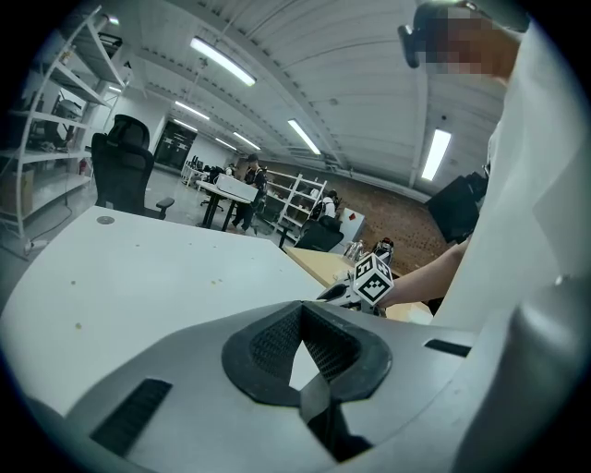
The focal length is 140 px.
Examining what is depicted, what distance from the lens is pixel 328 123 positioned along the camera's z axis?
242.1 centimetres

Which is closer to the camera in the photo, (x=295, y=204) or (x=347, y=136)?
(x=347, y=136)

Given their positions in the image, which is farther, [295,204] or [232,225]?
[295,204]

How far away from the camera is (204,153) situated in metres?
4.579

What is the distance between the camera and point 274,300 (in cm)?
33.5

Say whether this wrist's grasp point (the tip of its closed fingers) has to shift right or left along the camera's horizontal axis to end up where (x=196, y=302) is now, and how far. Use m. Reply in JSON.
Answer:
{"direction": "left", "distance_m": 0.200}

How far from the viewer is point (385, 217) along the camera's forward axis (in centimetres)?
321.5

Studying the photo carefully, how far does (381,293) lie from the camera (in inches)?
10.15

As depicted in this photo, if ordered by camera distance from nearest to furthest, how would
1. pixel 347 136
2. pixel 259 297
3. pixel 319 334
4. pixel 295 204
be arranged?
pixel 319 334 < pixel 259 297 < pixel 347 136 < pixel 295 204

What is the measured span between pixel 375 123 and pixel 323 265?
2610 mm

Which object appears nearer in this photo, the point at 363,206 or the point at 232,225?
the point at 232,225

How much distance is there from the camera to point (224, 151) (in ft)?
15.808

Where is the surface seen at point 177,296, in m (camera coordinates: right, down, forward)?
(-0.225, 0.115, 0.201)

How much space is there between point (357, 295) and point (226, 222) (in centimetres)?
260.3

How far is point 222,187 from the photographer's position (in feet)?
6.700

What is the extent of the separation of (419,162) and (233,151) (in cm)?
617.2

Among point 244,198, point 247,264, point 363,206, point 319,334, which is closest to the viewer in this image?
point 319,334

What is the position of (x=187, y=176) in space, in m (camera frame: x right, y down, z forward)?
(-4.368, -2.303, 4.468)

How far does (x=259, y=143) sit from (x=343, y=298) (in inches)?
232.76

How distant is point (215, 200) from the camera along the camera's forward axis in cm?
200.2

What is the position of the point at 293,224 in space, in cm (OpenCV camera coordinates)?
(-14.6, -30.3, 426.0)

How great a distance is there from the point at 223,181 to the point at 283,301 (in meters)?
2.283

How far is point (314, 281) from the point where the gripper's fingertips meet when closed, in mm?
453

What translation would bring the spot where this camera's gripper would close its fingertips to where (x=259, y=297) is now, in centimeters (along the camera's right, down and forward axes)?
(-10.4, 10.0, 21.1)

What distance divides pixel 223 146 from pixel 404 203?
6659mm

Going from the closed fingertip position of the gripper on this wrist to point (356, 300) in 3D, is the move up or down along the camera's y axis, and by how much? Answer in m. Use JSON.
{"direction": "down", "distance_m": 0.095}

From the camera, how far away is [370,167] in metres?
3.316
